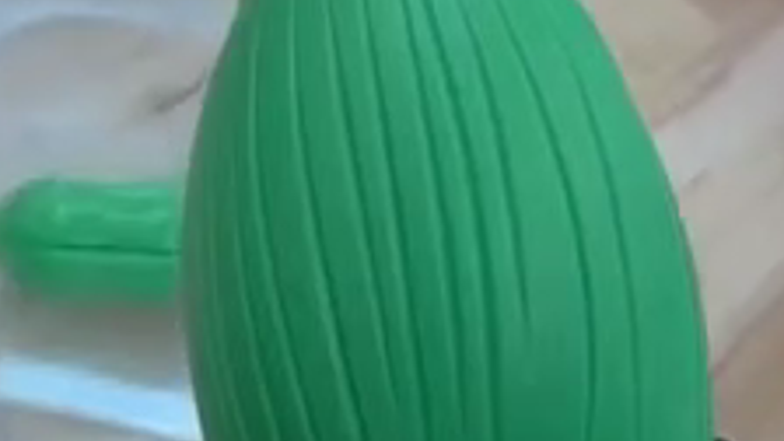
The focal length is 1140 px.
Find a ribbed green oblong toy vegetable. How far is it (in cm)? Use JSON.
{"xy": [449, 344], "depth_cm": 7.6}
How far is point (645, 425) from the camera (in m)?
0.078
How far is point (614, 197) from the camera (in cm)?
7.9
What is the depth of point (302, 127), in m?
0.082
